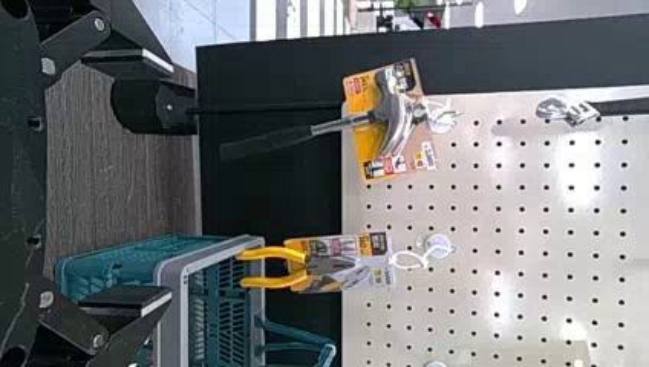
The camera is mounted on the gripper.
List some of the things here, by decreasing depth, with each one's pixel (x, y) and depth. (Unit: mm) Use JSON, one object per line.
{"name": "teal plastic basket", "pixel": [219, 320], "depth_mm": 505}
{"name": "white pegboard", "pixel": [548, 230], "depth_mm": 430}
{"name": "yellow pliers", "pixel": [313, 265], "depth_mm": 406}
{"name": "black claw hammer", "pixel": [395, 110], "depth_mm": 375}
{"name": "teal plastic basket", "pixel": [80, 277], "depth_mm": 333}

